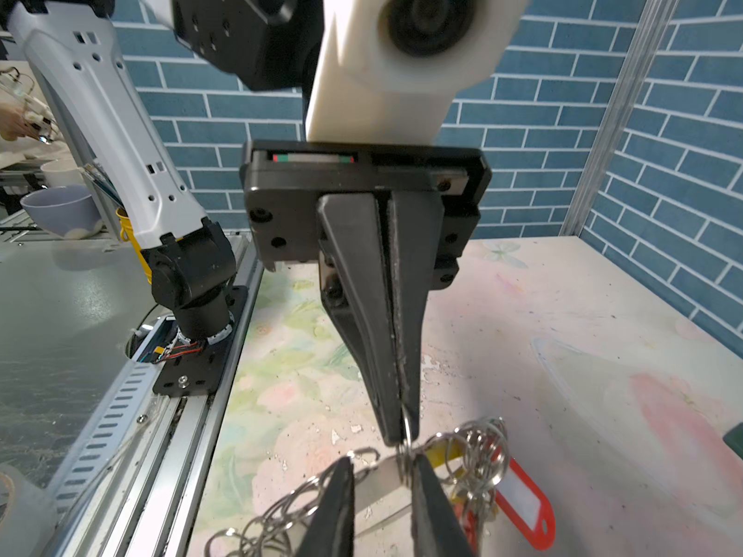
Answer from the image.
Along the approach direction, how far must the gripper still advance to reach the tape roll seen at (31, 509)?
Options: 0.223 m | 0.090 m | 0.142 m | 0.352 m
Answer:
0.090 m
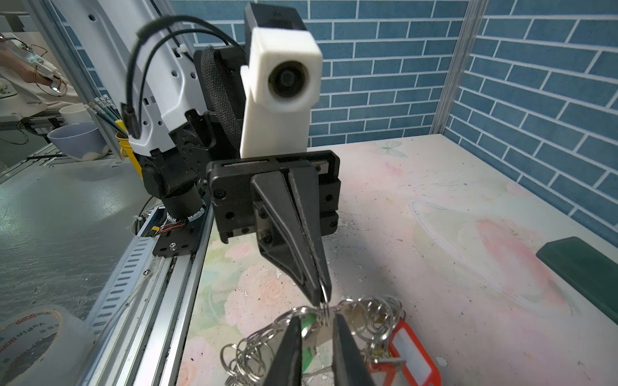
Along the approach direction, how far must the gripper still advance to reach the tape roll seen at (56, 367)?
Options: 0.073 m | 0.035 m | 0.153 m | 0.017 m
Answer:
0.073 m
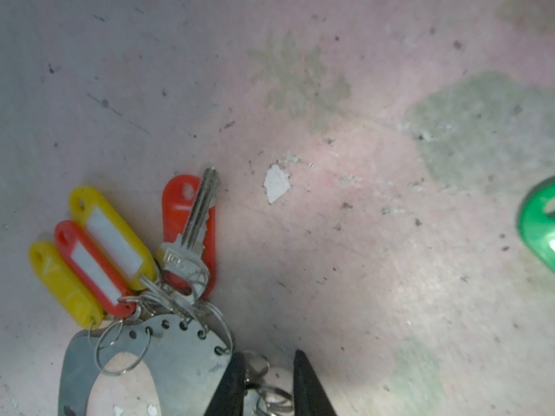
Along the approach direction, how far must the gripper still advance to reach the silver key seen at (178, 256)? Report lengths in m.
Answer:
0.018 m
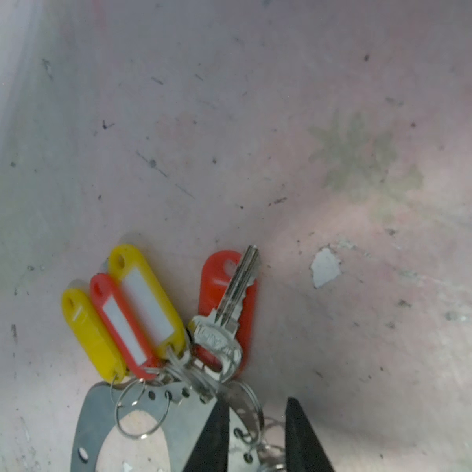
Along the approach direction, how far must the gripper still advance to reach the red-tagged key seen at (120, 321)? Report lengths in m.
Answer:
0.028 m
